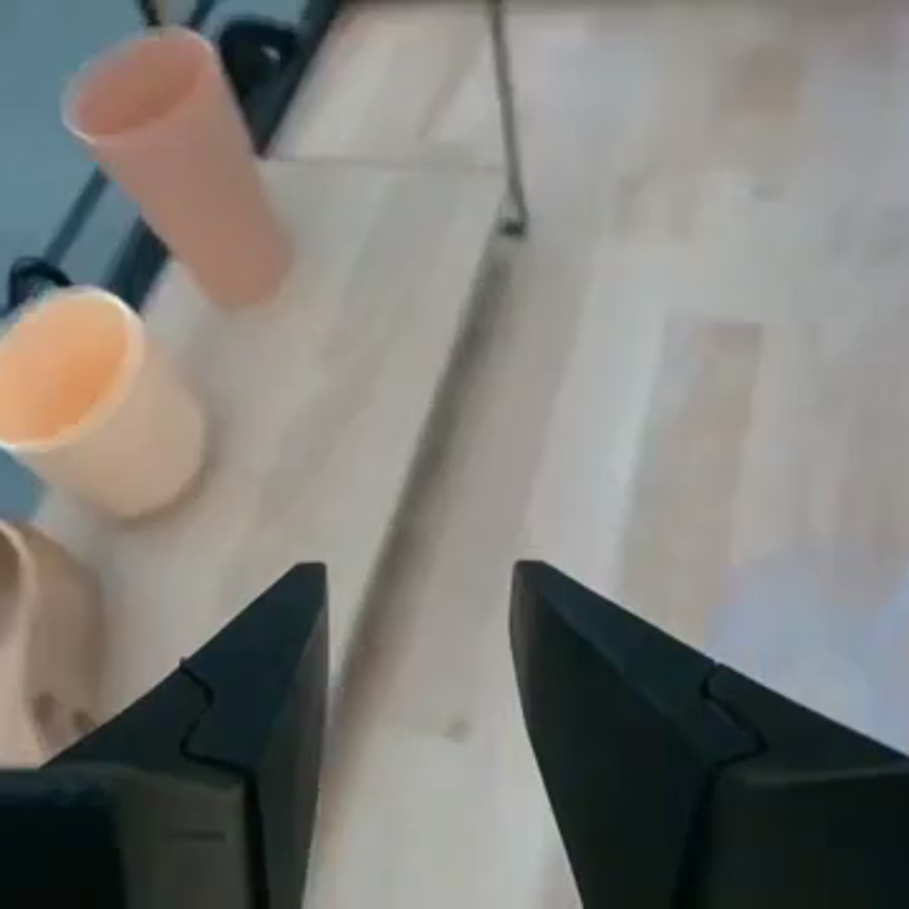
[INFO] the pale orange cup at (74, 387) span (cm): 11.1
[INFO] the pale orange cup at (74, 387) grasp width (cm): 7.4
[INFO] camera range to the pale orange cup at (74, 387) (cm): 39.1
